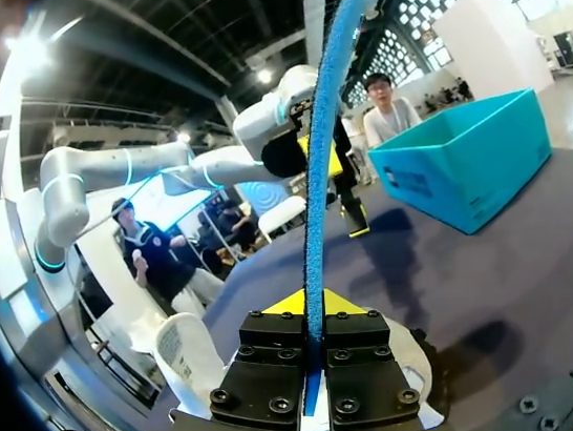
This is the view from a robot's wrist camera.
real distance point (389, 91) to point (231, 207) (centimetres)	333
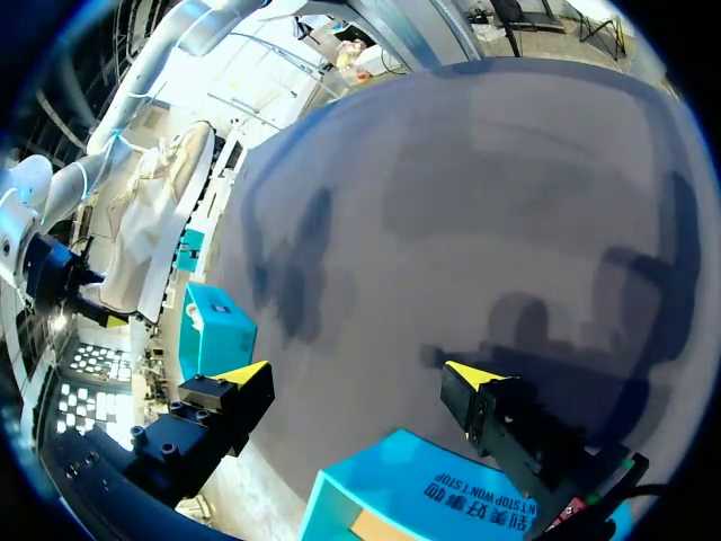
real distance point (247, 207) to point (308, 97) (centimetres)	284
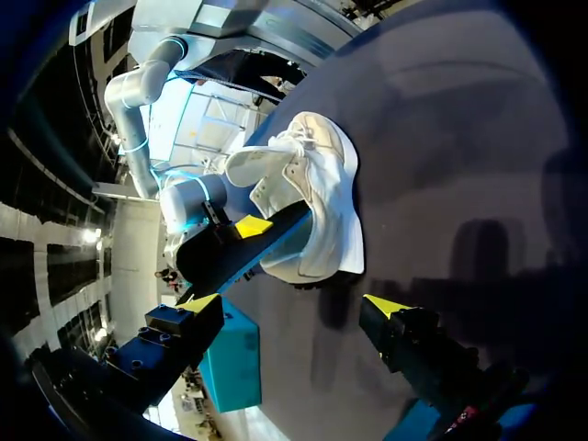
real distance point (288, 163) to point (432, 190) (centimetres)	17
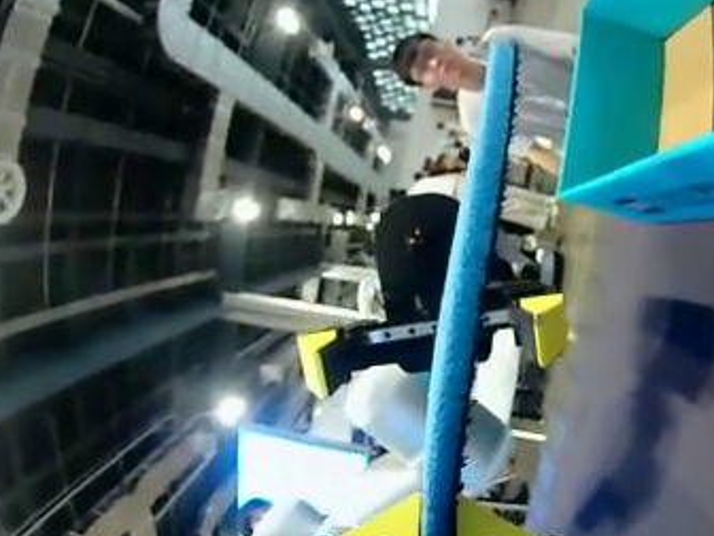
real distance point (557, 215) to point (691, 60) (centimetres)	348
